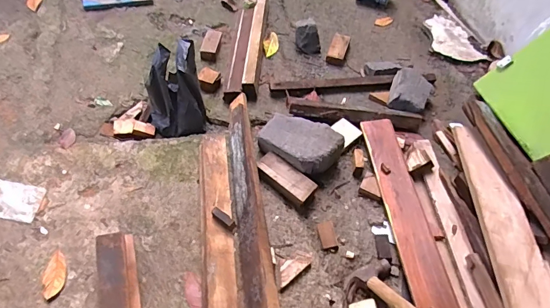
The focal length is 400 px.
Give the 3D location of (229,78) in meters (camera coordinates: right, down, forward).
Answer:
(-0.139, -0.232, 1.207)

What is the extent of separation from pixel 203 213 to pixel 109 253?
8.20 inches

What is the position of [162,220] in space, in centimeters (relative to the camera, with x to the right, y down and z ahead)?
(-26.9, 15.8, 94.1)

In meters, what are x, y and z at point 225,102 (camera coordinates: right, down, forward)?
(-0.153, -0.158, 1.203)

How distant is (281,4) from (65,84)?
32.91 inches

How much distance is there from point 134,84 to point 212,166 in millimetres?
484

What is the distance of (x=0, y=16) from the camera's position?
141.8 cm

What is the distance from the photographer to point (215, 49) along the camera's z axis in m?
1.29

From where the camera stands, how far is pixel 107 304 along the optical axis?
73.3 centimetres

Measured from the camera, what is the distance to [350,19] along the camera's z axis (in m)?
1.51

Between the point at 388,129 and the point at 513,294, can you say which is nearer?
the point at 513,294

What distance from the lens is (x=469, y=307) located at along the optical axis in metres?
0.83

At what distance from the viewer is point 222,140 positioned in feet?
3.28

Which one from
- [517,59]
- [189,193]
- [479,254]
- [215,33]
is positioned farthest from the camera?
[215,33]

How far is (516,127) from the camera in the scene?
41.87 inches

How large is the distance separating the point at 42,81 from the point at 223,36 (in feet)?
1.96

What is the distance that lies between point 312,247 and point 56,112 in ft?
2.68

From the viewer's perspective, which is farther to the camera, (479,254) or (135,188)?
(135,188)

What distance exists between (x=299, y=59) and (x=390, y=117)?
400mm

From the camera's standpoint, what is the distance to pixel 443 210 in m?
0.96

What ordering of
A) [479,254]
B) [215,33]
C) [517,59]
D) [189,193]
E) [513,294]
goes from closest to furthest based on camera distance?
1. [513,294]
2. [479,254]
3. [189,193]
4. [517,59]
5. [215,33]

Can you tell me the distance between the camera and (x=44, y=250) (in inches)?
34.37
